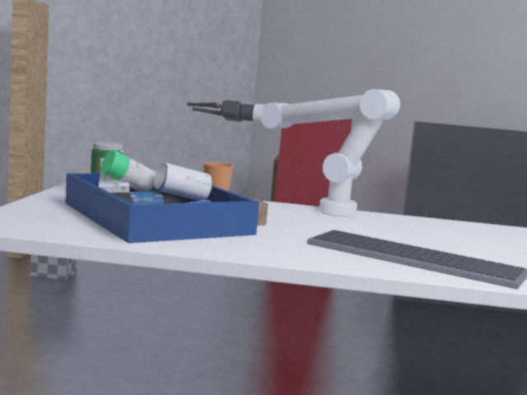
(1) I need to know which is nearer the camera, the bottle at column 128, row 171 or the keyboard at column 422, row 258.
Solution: The keyboard
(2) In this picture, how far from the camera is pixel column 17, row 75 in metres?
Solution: 3.43 metres
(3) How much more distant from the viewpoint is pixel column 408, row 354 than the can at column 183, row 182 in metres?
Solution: 1.22 metres
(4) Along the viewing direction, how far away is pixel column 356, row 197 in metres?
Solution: 4.47 metres
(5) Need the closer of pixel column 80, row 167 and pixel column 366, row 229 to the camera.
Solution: Pixel column 366, row 229
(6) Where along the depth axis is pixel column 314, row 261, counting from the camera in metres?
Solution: 1.32 metres
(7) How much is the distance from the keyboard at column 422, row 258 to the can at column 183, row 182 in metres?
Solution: 0.56 metres
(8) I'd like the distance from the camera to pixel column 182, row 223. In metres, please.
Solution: 1.39 metres
